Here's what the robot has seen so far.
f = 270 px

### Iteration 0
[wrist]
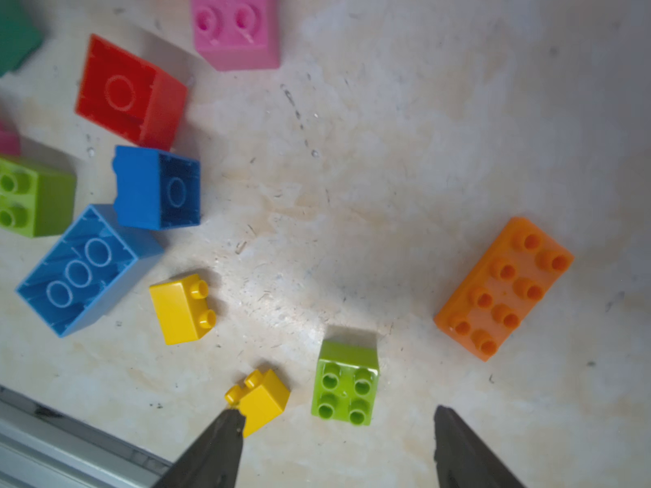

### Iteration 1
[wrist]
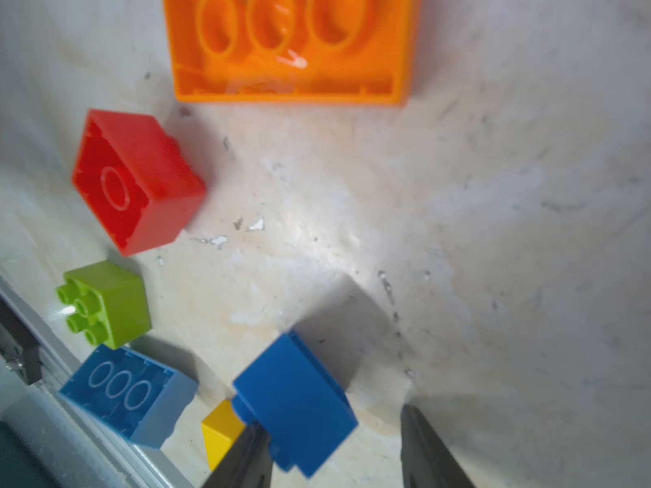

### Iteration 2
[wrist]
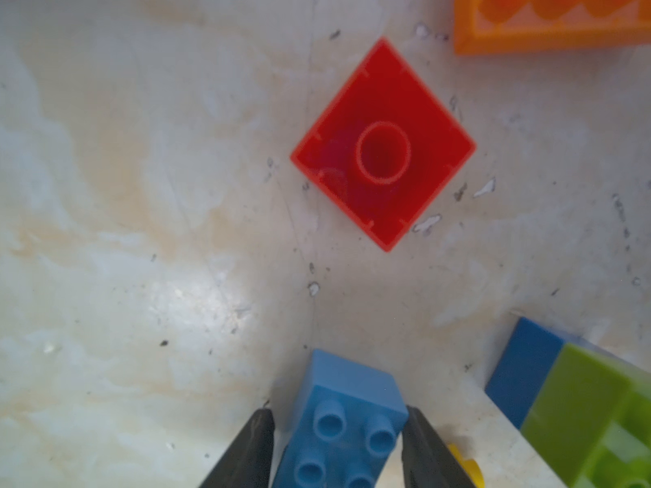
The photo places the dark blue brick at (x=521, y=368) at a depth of 0.090 m.
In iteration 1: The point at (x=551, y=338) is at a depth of 0.063 m.
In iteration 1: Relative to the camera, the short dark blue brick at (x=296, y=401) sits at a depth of 0.082 m.
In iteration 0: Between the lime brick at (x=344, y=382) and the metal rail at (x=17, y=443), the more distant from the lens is the metal rail.
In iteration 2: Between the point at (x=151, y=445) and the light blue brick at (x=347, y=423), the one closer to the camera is the light blue brick at (x=347, y=423).
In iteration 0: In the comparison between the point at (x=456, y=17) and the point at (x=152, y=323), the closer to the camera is the point at (x=456, y=17).
